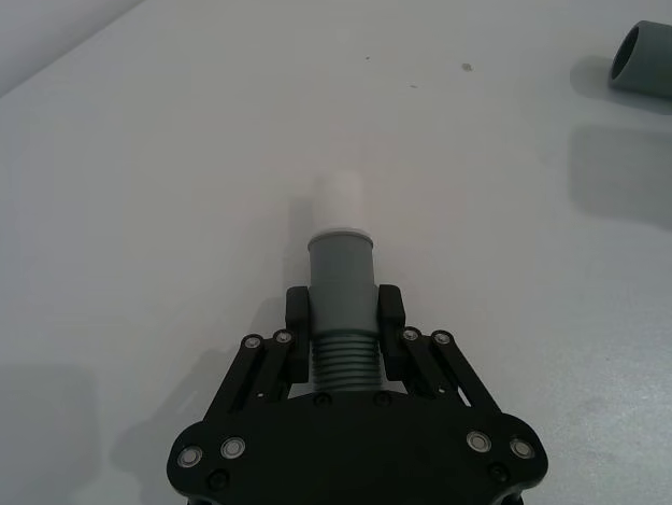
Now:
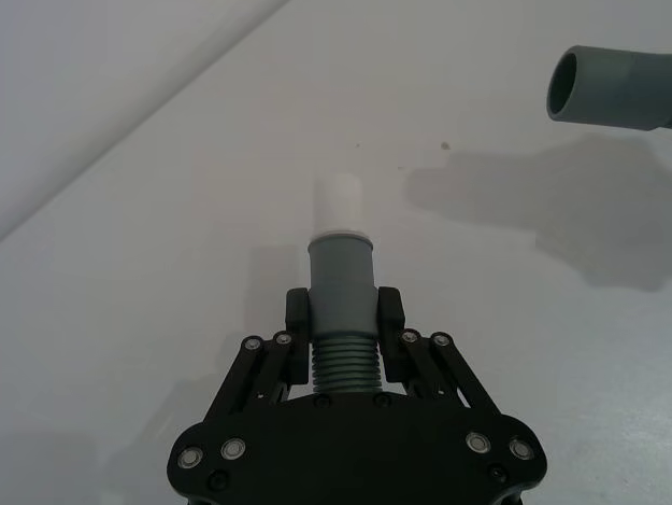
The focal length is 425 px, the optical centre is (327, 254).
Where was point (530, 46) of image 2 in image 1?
out of view
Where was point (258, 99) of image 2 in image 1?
out of view
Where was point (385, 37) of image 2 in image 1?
out of view
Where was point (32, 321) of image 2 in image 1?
out of view
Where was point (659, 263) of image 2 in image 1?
out of view
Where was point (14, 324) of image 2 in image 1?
out of view
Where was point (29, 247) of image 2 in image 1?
out of view
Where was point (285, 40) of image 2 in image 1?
out of view
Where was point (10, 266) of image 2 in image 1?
out of view
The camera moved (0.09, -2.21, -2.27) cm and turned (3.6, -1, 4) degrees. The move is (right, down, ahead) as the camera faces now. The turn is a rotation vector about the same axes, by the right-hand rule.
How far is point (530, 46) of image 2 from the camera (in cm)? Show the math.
In image 1: out of view, so can't triangulate
Depth by eye ≈ 25.5 cm
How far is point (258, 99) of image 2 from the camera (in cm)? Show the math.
In image 1: out of view, so can't triangulate
Depth by eye ≈ 21.7 cm
